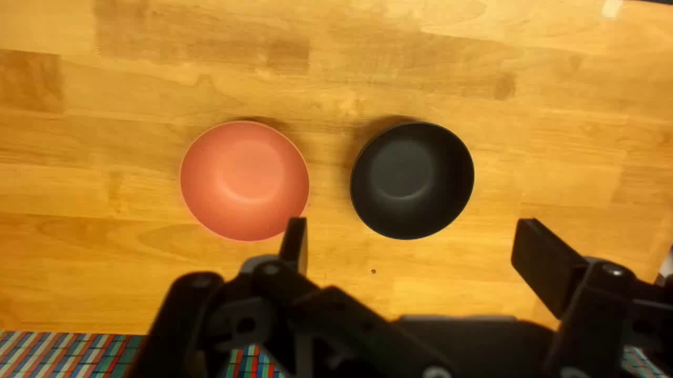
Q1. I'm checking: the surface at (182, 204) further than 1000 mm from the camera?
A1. No.

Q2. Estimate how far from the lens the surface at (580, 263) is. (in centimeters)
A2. 12.5 cm.

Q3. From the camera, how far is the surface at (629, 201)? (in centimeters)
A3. 64.0 cm.

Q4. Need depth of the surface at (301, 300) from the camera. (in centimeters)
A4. 9.5 cm.

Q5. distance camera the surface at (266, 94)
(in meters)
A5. 0.535 m.

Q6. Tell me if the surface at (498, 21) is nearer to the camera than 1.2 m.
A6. Yes.

